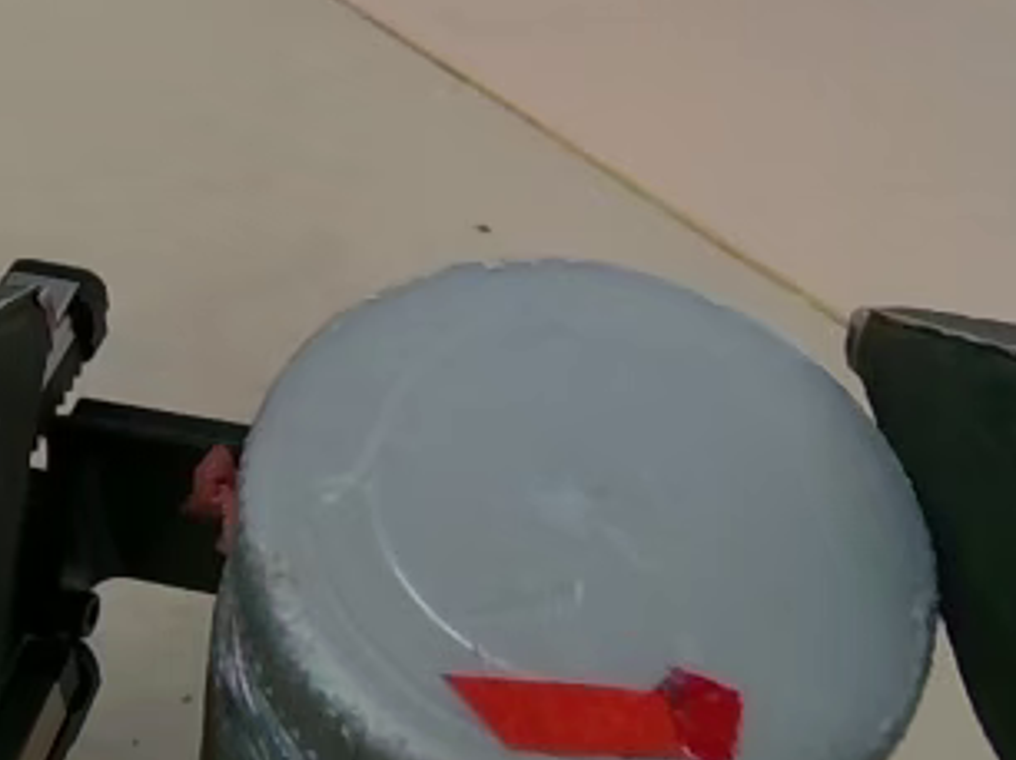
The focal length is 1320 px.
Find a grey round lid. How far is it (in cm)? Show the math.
Location: (539, 469)
Edges: (236, 535), (931, 625)
Size in the image = √((931 - 236)² + (625 - 535)²) = 701 px
Real size ≈ 4.3 cm
Depth = focal length × real size / size in the image = 1320 × 4.3 / 701 = 8.1 cm
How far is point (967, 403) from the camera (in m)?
0.086
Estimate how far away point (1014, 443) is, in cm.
8.1
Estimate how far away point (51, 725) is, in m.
0.136
